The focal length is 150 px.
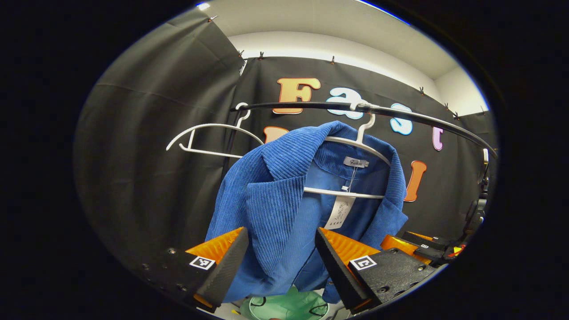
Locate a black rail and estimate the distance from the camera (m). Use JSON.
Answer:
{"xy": [400, 114], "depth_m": 0.166}

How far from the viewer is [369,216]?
231 mm

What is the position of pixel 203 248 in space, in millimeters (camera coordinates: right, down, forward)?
(-65, 79, 80)

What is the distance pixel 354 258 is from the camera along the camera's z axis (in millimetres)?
70

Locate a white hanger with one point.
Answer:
(356, 142)

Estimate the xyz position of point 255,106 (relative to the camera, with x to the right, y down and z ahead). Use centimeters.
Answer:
(-8.1, -17.9, 36.9)

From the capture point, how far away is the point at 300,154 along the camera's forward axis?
0.155m

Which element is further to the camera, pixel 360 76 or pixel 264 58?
pixel 264 58

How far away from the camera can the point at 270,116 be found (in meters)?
0.837

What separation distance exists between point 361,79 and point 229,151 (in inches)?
38.11

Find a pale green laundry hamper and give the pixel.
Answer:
(289,307)

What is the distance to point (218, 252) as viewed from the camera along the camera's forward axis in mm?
81

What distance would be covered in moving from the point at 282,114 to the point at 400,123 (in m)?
0.719

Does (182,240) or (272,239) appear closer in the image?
(272,239)

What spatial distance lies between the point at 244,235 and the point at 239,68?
52.79 inches

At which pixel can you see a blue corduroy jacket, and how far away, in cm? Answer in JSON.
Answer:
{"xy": [275, 200], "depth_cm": 15.0}

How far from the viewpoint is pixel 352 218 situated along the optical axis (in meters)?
0.252

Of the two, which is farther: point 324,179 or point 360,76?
point 360,76

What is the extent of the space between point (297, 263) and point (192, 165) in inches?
29.03

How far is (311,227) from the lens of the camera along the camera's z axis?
0.729 feet

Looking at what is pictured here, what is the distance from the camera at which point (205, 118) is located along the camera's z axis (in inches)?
28.46
